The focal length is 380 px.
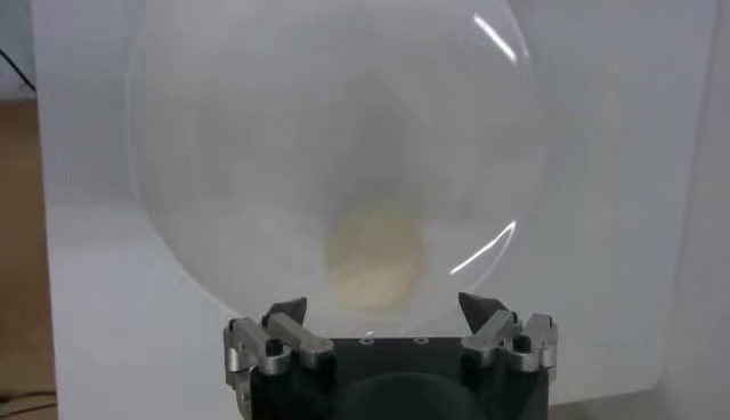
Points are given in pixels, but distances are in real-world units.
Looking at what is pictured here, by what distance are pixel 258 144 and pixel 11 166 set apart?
918mm

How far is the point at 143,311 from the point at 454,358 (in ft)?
0.785

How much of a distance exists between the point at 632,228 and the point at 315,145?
33.1 cm

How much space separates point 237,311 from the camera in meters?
0.291

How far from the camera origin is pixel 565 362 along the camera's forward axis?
384mm

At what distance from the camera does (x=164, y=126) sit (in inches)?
10.21

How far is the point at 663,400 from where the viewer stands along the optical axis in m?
0.425

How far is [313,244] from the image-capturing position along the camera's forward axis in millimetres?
300

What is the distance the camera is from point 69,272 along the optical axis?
26.3 centimetres

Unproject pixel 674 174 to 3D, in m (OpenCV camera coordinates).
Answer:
(0.318, -0.044, 0.385)

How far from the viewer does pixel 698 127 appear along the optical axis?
38.5 centimetres

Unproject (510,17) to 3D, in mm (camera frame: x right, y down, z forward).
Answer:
(115, -161, 302)

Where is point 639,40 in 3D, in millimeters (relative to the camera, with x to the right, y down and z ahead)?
(257, -167, 352)

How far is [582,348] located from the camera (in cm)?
38.7

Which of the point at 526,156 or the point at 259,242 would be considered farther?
the point at 526,156

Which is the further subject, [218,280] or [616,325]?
[616,325]

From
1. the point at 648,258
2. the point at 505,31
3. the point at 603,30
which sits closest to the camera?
the point at 505,31

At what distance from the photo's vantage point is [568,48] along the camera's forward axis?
0.335 metres

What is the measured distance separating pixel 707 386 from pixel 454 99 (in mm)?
396

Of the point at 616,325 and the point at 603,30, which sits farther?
the point at 616,325

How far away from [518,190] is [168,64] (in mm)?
294

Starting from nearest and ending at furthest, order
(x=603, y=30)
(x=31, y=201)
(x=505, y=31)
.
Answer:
(x=505, y=31)
(x=603, y=30)
(x=31, y=201)

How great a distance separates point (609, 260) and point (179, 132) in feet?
1.344
